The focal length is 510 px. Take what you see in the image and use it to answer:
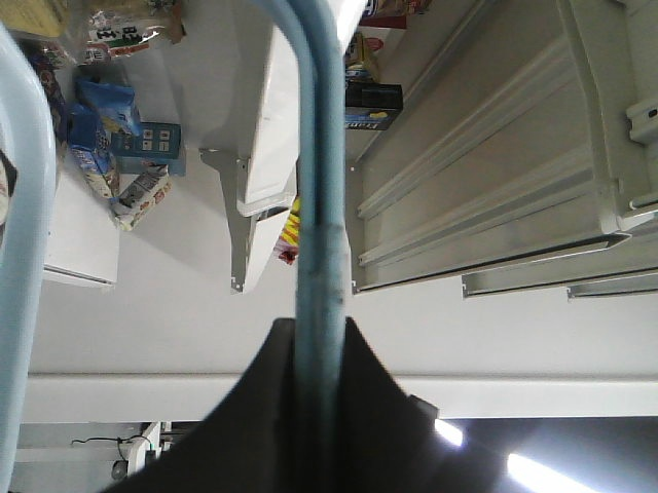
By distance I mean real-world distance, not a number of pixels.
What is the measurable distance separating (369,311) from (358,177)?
37.5 cm

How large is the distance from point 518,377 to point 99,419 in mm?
1126

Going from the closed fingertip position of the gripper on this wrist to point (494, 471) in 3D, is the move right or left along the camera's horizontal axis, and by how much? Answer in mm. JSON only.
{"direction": "right", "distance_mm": 22}

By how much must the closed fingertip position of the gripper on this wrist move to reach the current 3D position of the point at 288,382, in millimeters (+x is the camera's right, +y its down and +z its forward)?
(-5, -3, -35)

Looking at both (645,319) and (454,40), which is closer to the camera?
(454,40)

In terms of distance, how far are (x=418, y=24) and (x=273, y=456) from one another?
0.76 meters

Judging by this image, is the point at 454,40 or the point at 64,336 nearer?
the point at 454,40

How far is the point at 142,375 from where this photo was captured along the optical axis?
1.29 meters

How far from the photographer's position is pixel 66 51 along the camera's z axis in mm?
540

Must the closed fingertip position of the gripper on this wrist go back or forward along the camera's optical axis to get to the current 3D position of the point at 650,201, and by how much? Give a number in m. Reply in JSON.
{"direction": "forward", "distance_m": 0.273}

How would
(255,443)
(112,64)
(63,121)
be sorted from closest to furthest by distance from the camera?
(255,443) < (63,121) < (112,64)

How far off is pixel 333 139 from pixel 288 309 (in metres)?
1.31

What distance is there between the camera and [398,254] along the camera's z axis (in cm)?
103.6

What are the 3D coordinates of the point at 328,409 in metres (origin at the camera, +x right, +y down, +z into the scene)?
(0.002, 0.032, 0.089)

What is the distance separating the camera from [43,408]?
1238mm

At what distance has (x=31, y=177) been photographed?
0.766 feet

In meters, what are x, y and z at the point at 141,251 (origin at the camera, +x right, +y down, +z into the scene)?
(-0.462, 0.070, 1.352)

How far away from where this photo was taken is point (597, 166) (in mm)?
422

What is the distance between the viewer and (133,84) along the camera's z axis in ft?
3.04

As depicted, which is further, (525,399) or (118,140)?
(525,399)

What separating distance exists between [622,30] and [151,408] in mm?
1248

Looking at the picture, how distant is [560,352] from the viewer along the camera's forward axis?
146.6 centimetres

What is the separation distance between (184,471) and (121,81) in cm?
94.7

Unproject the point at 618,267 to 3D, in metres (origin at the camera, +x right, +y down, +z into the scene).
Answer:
(0.497, 0.070, 0.831)

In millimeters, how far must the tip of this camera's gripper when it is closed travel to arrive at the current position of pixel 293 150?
178

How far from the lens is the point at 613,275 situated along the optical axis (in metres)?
0.84

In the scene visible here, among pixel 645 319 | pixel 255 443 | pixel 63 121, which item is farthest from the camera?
pixel 645 319
